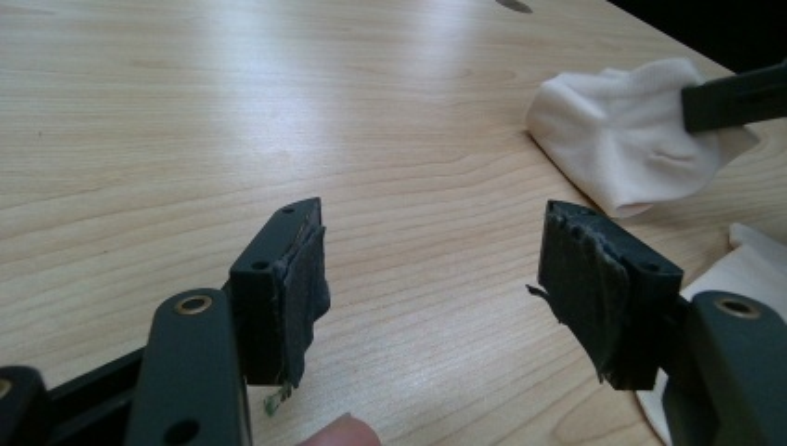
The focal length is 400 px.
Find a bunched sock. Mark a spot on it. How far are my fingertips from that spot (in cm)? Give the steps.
Where the fingertips would meet: pixel (430, 246), depth ≈ 11.2 cm
Bunched sock: pixel (626, 131), depth ≈ 21.1 cm
Forward = object depth - fingertip depth = 21.1 - 11.2 = 9.9 cm
Right of the fingertips ≈ 11.3 cm
Down from the fingertips ≈ -5.5 cm
Straight-line distance = sqrt(forward^2 + right^2 + down^2) = sqrt(9.9^2 + 11.3^2 + (-5.5)^2) = 16.0 cm
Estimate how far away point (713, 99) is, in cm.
19.3
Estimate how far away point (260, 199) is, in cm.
15.6
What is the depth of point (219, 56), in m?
0.225
